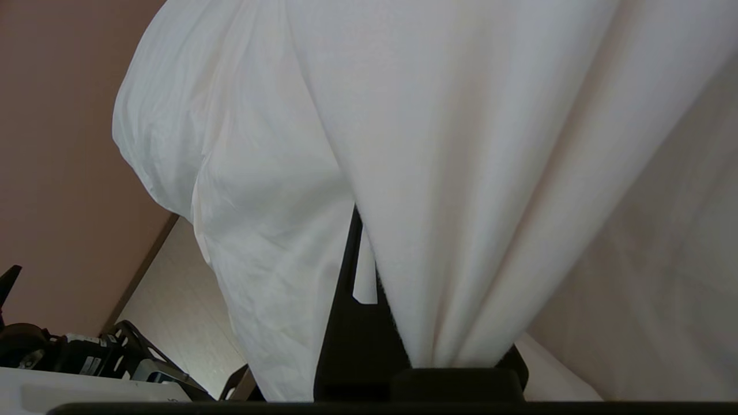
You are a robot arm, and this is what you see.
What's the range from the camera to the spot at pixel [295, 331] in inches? 8.2 inches
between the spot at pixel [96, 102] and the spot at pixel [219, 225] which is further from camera the spot at pixel [96, 102]
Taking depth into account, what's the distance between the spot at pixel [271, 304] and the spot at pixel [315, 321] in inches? 1.5 inches
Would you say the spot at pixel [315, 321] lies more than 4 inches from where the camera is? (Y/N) Y
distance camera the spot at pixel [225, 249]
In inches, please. 9.9 inches
